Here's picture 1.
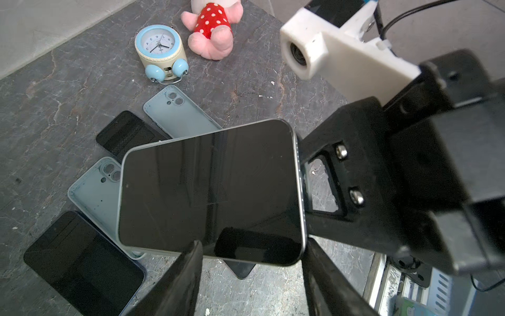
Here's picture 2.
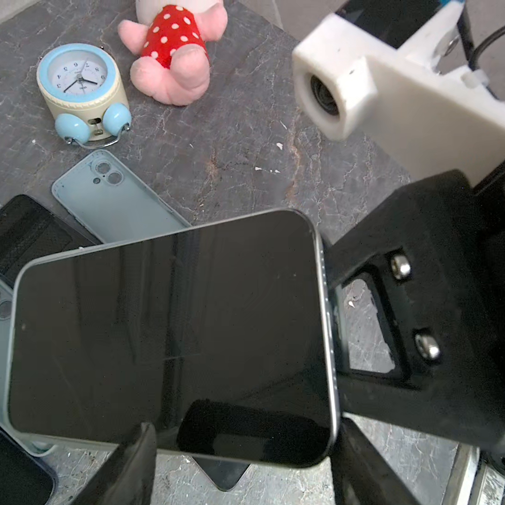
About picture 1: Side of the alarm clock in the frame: left.
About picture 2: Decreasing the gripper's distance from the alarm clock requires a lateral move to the left.
